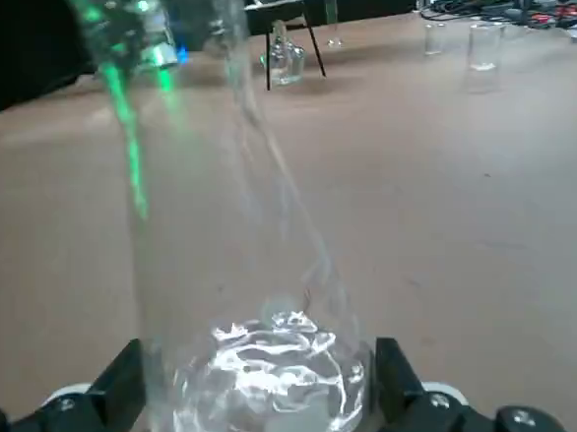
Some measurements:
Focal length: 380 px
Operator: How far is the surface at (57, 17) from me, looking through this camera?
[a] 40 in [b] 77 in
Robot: a
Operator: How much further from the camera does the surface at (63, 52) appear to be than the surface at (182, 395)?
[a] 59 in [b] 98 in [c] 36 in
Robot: c
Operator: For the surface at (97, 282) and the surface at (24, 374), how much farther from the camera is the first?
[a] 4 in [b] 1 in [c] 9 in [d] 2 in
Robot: d
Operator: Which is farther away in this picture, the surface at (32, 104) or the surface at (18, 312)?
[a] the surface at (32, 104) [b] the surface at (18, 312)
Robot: a
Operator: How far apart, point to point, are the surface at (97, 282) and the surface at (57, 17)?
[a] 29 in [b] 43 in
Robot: b
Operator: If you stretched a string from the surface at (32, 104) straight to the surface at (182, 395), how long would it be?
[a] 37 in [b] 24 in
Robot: a
